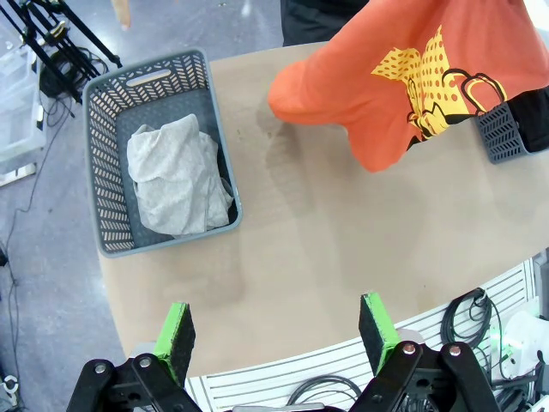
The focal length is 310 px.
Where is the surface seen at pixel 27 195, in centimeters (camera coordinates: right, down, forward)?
(-141.7, -6.4, 137.9)

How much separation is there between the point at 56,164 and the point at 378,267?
1.682 m

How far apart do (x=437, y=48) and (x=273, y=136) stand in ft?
1.210

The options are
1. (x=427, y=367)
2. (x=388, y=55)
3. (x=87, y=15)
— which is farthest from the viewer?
(x=87, y=15)

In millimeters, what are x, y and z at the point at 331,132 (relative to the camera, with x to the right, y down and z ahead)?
(111, -141, 576)

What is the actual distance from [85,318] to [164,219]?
4.230 feet

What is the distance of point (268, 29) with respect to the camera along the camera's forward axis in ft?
5.134

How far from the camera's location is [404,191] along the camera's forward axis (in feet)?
1.864

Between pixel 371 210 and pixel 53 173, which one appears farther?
pixel 53 173

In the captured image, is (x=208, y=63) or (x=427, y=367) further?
(x=208, y=63)

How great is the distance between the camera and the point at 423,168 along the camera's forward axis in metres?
0.577

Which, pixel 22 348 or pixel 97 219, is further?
pixel 22 348

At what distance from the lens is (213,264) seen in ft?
1.757

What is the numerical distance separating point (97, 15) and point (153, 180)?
6.392 feet

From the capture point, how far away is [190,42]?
1537 mm

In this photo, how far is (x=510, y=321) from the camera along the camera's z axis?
0.671 m

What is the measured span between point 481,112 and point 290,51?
0.468 m

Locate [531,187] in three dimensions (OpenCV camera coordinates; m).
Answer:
(0.655, -0.048, 0.589)

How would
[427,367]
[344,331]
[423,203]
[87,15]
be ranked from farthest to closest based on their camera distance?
1. [87,15]
2. [423,203]
3. [344,331]
4. [427,367]

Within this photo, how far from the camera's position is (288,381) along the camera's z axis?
2.125 ft

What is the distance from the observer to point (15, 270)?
131.7 cm

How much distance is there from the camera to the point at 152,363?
0.090m

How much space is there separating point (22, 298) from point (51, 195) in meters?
0.637
